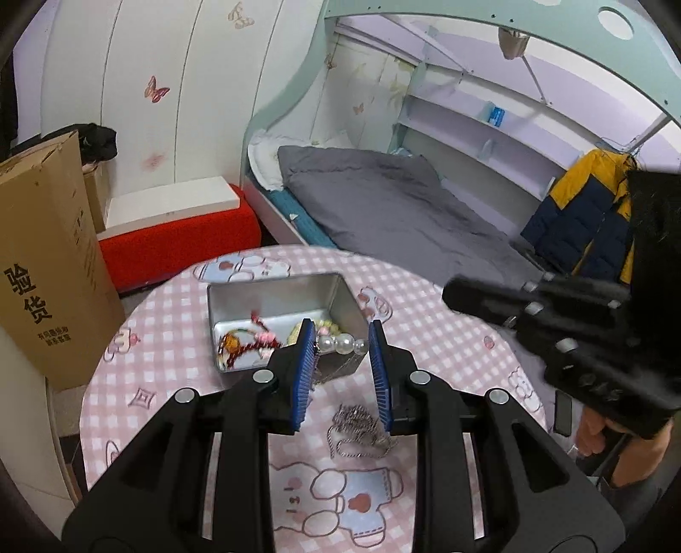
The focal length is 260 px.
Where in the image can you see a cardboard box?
(38,264)

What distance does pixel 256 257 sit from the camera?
1.195 feet

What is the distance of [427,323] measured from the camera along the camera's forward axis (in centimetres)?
35.5

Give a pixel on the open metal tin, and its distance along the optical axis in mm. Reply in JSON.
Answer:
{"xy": [281, 298], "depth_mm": 280}

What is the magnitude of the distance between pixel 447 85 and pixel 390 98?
1.420ft

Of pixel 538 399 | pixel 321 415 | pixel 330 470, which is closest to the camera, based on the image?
pixel 330 470

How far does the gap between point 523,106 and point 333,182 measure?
1284mm

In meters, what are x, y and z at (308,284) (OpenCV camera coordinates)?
(-0.036, 0.024, 0.280)

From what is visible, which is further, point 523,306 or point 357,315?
point 357,315

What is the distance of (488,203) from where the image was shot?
1.470 m

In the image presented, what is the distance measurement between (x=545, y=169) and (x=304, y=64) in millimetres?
1445

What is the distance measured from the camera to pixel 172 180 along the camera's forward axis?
108.7 centimetres

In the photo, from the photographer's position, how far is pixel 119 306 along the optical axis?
798 mm

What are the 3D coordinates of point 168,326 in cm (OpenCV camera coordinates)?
(-19.4, 7.2, 24.2)

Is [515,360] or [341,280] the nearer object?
[341,280]

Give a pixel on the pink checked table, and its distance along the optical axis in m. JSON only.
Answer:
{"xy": [430, 340], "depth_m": 0.328}

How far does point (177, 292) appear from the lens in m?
0.280

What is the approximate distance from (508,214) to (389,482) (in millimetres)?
1630

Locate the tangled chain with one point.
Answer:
(356, 430)

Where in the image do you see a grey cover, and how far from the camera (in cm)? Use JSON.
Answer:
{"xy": [392, 209], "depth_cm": 110.6}

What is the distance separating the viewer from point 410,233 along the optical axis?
3.209 feet

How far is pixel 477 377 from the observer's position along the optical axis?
0.960ft
